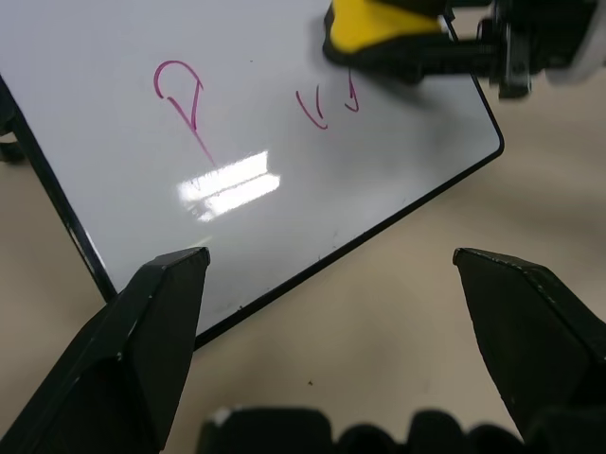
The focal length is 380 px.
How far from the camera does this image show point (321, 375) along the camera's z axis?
0.564 ft

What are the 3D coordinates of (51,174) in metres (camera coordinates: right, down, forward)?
(-0.092, -0.020, 0.135)

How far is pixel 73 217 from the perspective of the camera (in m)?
0.138

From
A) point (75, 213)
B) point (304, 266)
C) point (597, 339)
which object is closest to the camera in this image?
point (597, 339)

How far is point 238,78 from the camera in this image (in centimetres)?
18.1

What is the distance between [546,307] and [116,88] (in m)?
0.164

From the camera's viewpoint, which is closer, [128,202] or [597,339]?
[597,339]

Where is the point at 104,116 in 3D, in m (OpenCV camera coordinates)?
(-0.079, -0.045, 0.147)

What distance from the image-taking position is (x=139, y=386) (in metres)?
0.061

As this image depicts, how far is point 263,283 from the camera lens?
0.178 meters

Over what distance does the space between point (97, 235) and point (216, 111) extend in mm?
76

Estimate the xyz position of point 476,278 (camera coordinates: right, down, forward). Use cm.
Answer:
(4.4, 1.3, 9.4)

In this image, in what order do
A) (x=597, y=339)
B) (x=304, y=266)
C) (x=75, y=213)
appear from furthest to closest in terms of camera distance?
1. (x=304, y=266)
2. (x=75, y=213)
3. (x=597, y=339)

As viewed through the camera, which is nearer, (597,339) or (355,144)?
(597,339)

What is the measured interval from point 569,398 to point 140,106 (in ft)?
0.550

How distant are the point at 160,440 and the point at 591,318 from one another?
0.264 feet

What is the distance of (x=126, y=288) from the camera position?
2.80 inches

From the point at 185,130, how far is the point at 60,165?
0.051 metres

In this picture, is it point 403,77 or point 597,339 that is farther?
point 403,77

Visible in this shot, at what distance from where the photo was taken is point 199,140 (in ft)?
0.552

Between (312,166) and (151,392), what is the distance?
151 mm

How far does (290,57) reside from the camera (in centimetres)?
19.7

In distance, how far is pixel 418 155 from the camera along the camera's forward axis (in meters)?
0.239
